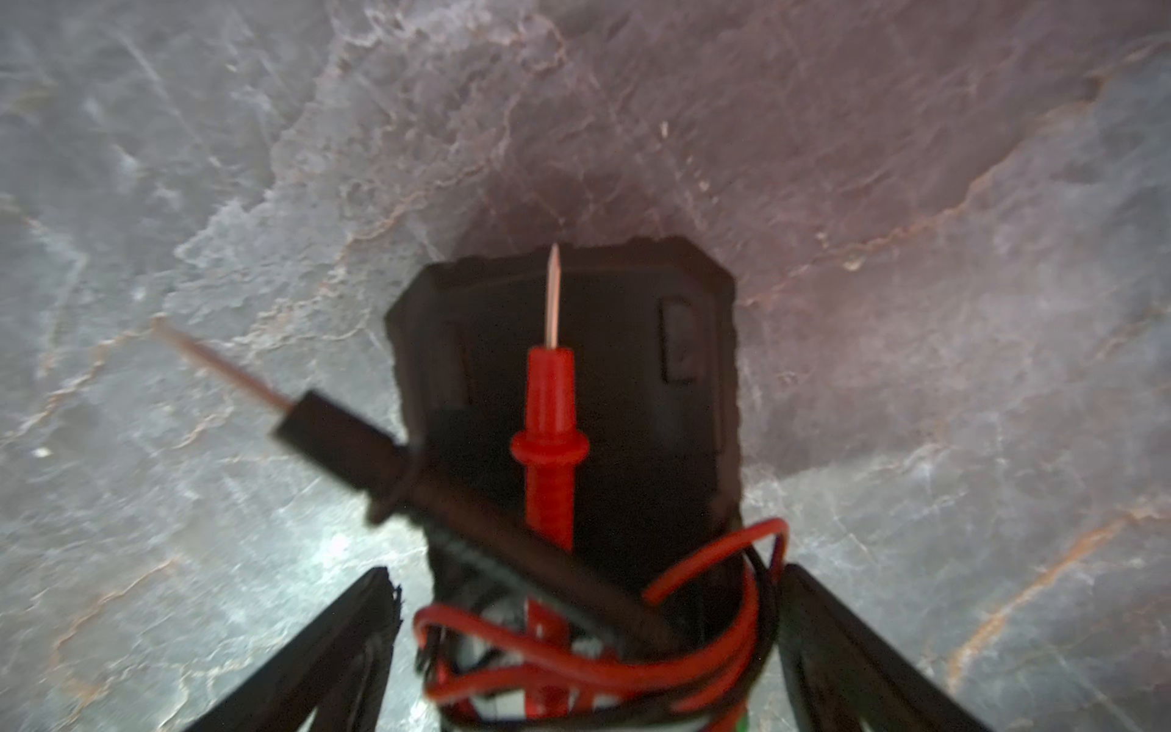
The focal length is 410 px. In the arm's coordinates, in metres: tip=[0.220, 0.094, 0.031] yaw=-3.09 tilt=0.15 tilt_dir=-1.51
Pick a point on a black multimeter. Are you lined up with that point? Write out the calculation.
Black multimeter: pixel (623, 366)
Going straight down, the gripper lands at: (580, 593)
Error right in the picture: about 0.007 m
Error up in the picture: about 0.054 m
Picture right, in the arm's axes = (cos(yaw), sin(yaw)) = (cos(-3.09), sin(-3.09)) = (-0.999, -0.052)
Picture up, in the arm's axes = (-sin(yaw), cos(yaw)) = (0.052, -0.999)
Move = error right * picture right + error up * picture up = 0.007 * (-0.999, -0.052) + 0.054 * (0.052, -0.999) = (-0.004, -0.054) m
Target = tip + move = (0.220, 0.094) + (-0.004, -0.054) = (0.216, 0.040) m
Length of the move = sqrt((-0.004)^2 + (-0.054)^2) = 0.054 m
Lined up (within 0.02 m)? 0.054 >= 0.02, so no
